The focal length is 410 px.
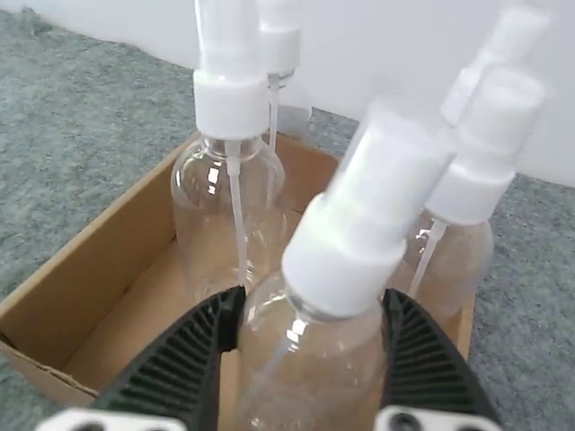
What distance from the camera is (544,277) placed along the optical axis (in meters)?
0.288

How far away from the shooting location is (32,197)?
281 mm

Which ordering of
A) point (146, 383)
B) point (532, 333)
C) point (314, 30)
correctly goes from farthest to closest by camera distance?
1. point (314, 30)
2. point (532, 333)
3. point (146, 383)

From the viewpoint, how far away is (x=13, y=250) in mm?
253

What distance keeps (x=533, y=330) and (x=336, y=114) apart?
0.899ft

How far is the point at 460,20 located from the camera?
0.324m

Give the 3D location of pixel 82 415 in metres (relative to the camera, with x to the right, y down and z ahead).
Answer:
(-0.036, 0.036, 0.073)

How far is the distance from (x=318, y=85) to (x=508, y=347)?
11.56 inches

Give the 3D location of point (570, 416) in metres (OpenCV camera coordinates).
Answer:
(0.158, 0.112, 0.221)

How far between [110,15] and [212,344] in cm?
43.5

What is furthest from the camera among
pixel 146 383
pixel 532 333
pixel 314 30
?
pixel 314 30

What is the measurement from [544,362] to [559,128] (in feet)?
0.656

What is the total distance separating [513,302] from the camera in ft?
0.894

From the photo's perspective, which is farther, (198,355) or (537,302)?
(537,302)

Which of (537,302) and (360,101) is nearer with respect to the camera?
(537,302)

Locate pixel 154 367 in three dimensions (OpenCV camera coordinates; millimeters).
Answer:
(-28, 33, 88)

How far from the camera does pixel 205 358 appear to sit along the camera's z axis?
9.6 centimetres

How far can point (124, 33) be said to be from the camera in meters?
0.436

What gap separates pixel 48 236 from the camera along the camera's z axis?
262 mm

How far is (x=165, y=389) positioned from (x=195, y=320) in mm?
23

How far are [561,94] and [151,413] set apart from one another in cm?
37.2

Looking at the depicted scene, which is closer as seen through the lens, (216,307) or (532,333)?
(216,307)

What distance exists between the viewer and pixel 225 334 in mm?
113
